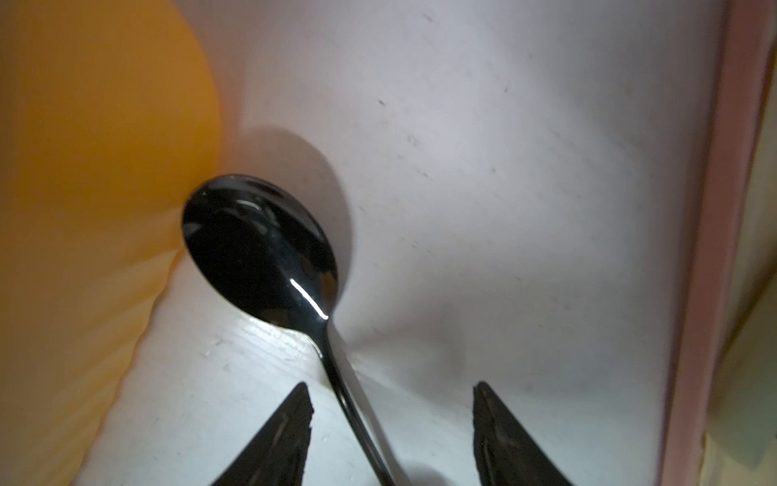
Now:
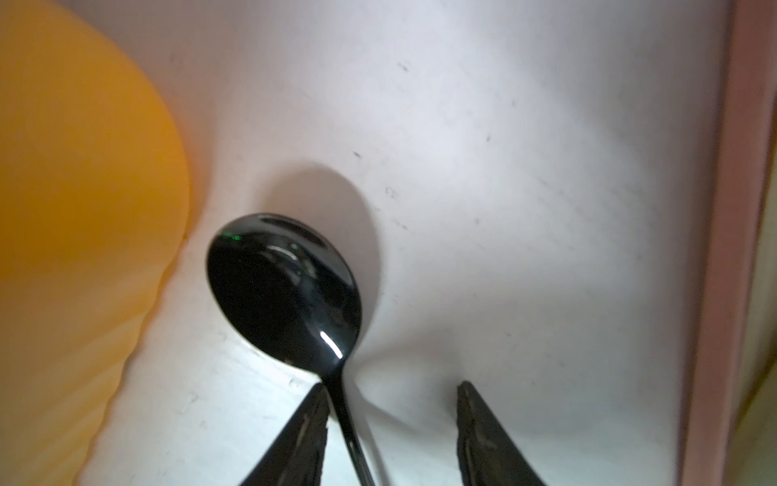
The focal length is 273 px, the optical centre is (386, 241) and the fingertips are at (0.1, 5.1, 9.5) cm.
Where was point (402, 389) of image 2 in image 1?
[398, 364]
